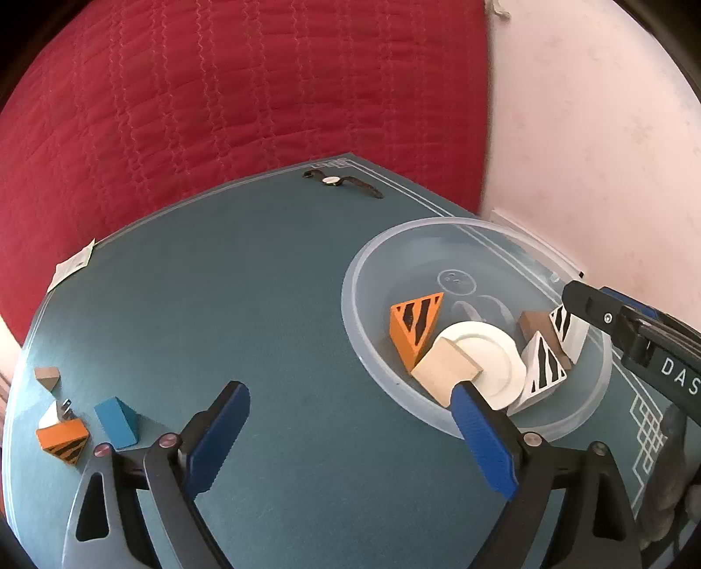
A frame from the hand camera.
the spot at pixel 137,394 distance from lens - 159 mm
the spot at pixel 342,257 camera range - 268 mm
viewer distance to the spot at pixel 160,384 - 167 mm
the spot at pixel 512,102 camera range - 515 mm
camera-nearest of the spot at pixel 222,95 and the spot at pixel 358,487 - the spot at pixel 358,487
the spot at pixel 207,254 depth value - 289 mm
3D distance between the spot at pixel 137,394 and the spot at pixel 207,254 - 187 mm
